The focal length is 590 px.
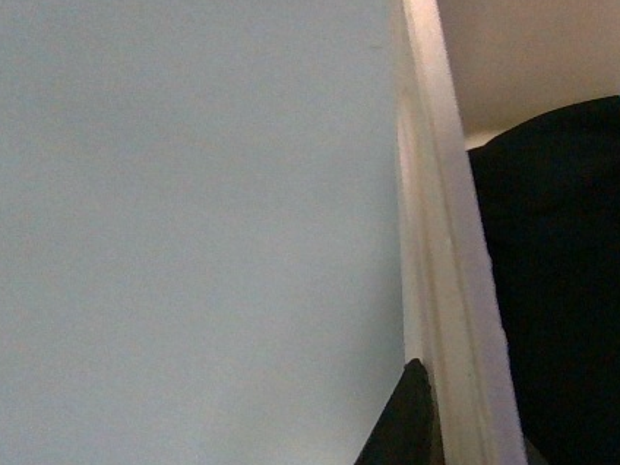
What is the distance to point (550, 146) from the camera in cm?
24.3

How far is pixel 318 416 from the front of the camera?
314 millimetres

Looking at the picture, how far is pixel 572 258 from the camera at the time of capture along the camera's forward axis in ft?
0.758

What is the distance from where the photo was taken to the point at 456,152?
2.64 inches

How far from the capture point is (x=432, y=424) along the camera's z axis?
8.7 cm

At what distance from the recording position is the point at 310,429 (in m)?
0.312

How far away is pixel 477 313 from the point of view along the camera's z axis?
0.200 ft

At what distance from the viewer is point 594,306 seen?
22.3 centimetres

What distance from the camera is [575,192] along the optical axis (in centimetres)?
23.5

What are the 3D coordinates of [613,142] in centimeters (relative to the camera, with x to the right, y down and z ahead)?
(12.8, -3.8, 23.8)

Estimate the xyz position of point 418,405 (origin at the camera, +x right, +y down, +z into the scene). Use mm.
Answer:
(16, 25, 81)

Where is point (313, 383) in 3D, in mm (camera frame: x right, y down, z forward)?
(2, 84, 321)
